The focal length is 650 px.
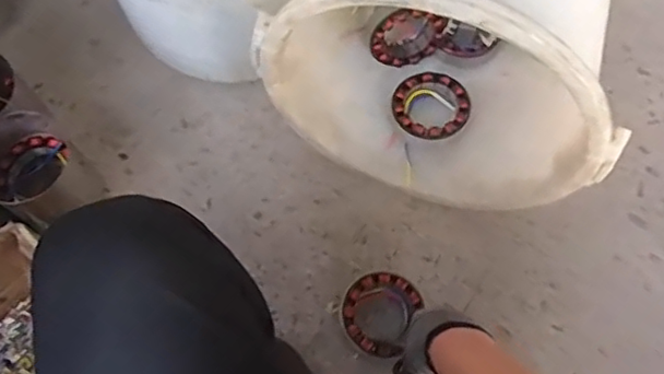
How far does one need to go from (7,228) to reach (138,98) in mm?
296

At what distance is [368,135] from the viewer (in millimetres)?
952

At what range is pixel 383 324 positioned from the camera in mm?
879

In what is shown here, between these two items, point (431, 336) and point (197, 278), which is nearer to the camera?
point (197, 278)

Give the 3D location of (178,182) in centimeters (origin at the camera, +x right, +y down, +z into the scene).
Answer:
(-22.6, -0.7, 95.2)

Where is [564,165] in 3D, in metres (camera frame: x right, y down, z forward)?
(0.280, -0.026, 0.782)

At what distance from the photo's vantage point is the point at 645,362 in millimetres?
897

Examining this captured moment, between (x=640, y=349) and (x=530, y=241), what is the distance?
209 mm

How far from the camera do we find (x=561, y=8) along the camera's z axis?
704mm

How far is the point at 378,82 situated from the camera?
3.181ft

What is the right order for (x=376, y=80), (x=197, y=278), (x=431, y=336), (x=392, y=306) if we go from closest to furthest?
(x=197, y=278)
(x=431, y=336)
(x=392, y=306)
(x=376, y=80)

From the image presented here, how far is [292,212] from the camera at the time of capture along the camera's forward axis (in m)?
0.946

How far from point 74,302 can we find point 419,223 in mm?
563

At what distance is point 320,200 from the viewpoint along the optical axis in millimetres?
952

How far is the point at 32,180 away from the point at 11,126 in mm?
85

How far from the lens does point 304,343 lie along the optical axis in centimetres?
89.1

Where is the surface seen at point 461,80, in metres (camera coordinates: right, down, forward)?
(0.202, -0.166, 1.009)

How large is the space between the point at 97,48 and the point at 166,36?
0.176m

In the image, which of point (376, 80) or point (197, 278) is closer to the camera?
point (197, 278)

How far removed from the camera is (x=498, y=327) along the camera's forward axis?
2.962 ft

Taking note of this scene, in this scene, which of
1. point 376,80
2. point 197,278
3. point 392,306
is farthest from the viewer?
point 376,80

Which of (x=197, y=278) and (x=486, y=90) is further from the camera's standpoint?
(x=486, y=90)

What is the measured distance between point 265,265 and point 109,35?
43.0 cm
